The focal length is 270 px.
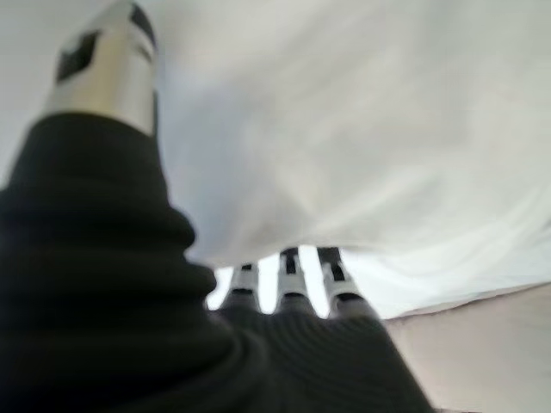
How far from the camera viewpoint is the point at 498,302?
471 mm

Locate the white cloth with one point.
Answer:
(362, 129)
